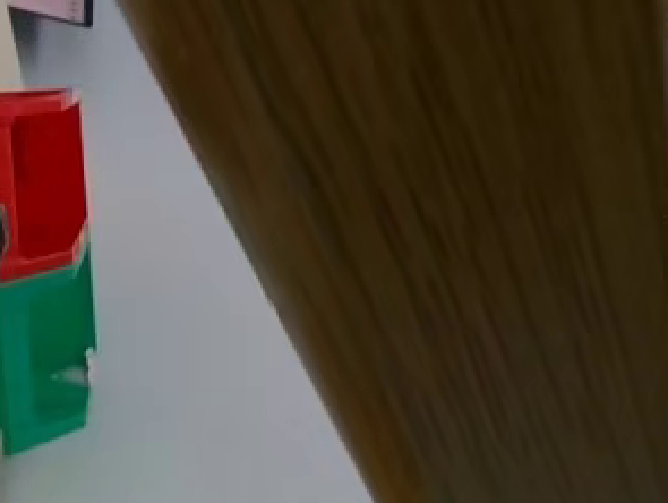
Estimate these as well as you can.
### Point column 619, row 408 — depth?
83 mm

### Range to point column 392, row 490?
92 mm

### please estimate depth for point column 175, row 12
62 mm

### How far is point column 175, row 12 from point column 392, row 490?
53 mm

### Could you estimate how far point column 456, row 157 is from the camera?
68 mm

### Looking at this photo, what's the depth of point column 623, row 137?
68 mm

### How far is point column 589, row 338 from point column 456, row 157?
22 mm

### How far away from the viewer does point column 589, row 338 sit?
79 mm

